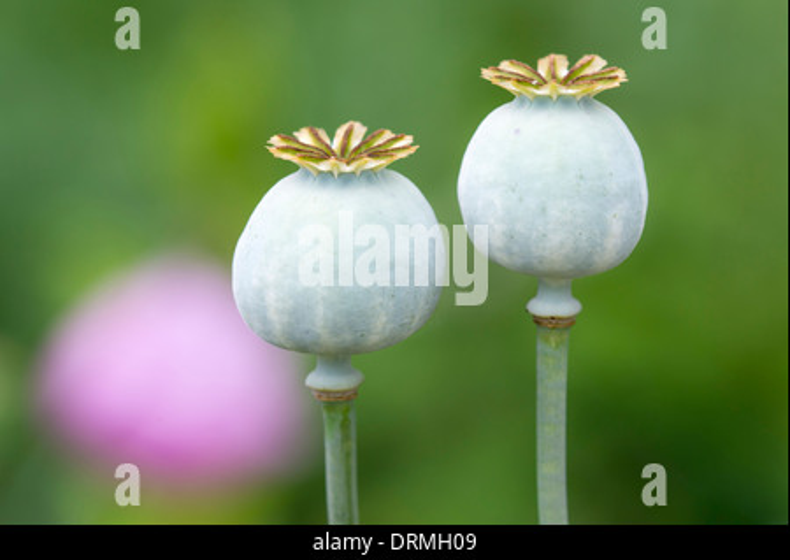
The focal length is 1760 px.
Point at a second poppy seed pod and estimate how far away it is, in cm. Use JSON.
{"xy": [555, 172], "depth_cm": 33.6}
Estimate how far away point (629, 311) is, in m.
0.479
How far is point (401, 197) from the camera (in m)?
0.333
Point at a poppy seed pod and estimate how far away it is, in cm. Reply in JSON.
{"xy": [336, 248], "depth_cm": 32.5}
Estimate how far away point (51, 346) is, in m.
0.473
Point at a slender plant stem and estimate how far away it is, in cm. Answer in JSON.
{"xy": [552, 425], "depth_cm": 36.2}
